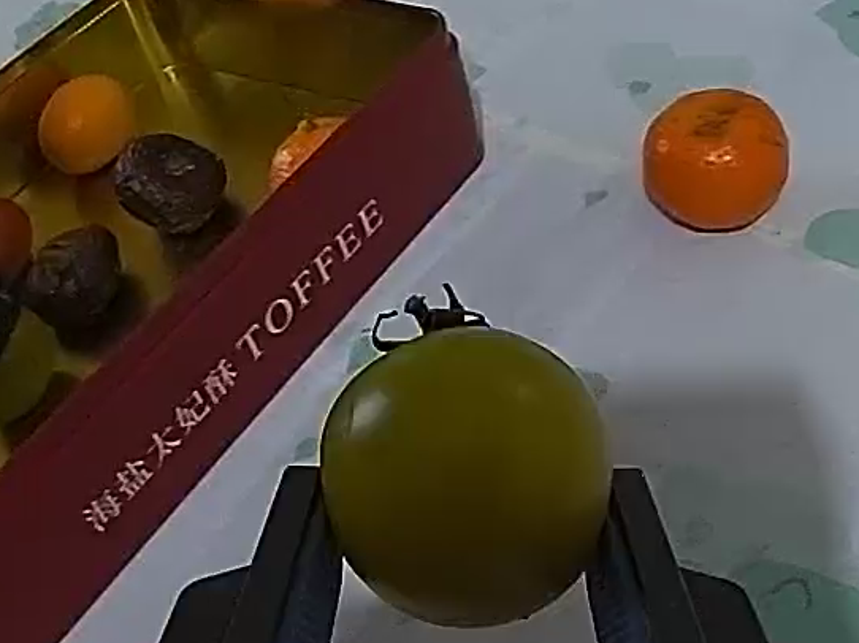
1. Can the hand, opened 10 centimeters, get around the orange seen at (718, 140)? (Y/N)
Y
